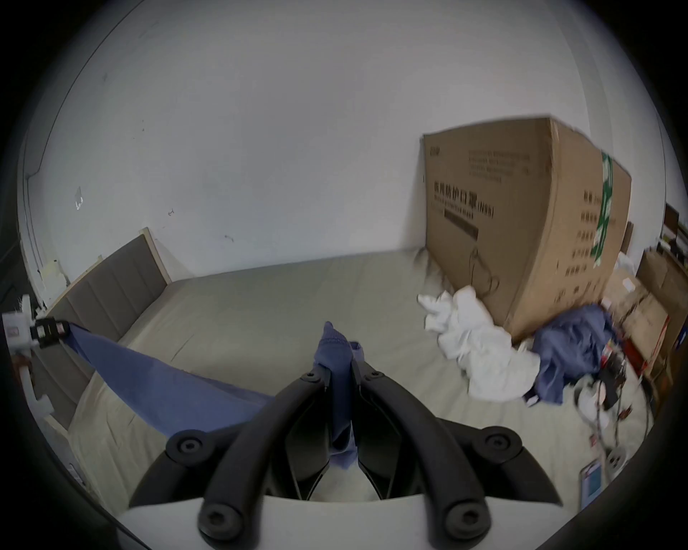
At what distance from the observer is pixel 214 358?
46.3 centimetres

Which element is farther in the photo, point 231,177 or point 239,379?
point 231,177

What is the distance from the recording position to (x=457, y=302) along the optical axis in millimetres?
458

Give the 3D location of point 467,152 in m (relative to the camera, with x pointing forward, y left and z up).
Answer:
(0.396, -0.316, 0.314)

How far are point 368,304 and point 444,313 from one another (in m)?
0.219

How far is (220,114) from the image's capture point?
1.901ft

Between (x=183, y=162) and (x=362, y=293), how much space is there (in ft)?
3.348

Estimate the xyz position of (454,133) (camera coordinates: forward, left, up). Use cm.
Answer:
(42.8, -31.0, 40.0)

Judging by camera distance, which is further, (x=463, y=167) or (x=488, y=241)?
(x=463, y=167)

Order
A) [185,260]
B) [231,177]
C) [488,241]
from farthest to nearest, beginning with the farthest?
1. [185,260]
2. [231,177]
3. [488,241]

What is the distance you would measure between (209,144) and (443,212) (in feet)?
3.314

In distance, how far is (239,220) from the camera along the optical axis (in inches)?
33.14

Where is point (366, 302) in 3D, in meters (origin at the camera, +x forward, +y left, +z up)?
(0.603, -0.068, -0.080)

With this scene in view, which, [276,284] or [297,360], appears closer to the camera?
[297,360]

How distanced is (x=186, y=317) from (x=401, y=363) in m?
0.787

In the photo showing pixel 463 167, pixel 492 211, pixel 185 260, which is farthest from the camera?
pixel 185 260

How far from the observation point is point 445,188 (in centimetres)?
57.4

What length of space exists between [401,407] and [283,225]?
888 mm

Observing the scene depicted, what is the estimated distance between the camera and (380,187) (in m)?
0.769

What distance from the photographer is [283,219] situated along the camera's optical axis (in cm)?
84.3

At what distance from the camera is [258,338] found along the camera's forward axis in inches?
20.58

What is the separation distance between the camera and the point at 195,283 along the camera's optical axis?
0.900 m

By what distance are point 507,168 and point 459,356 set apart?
400 mm
